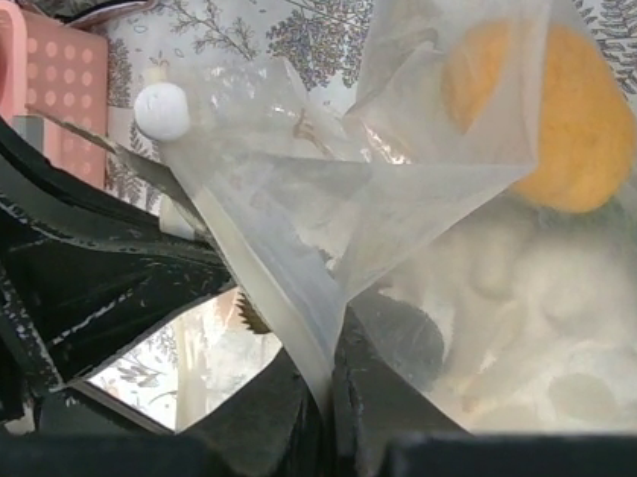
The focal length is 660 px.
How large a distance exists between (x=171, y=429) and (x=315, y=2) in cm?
30.4

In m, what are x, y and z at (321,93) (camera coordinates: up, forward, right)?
(0.085, 0.387, 0.002)

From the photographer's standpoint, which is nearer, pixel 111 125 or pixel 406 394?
pixel 406 394

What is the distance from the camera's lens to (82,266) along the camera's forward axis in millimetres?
224

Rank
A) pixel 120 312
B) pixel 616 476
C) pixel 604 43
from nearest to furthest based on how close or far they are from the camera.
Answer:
pixel 616 476, pixel 120 312, pixel 604 43

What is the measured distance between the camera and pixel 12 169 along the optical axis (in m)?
0.195

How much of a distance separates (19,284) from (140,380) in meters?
0.284

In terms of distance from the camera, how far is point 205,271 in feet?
0.835

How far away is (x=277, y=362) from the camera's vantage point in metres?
0.109

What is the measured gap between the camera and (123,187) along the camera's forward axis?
1.508 ft

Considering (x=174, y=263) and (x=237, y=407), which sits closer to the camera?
(x=237, y=407)

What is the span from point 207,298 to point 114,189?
23.1 cm

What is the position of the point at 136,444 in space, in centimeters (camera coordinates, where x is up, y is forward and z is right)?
(-1.0, 3.4, -0.9)

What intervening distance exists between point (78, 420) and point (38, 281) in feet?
1.080

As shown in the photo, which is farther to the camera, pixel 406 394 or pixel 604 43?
pixel 604 43

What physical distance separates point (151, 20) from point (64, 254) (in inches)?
10.42

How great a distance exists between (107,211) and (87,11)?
10.75 inches

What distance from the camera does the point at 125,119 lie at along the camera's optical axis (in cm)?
45.5

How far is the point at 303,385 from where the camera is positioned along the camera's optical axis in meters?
0.098

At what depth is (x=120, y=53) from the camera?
0.450 m

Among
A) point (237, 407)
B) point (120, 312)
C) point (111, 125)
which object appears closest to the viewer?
point (237, 407)

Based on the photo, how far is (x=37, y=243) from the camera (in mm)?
209

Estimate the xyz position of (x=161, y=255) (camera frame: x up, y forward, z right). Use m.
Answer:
(-0.006, 0.240, -0.057)
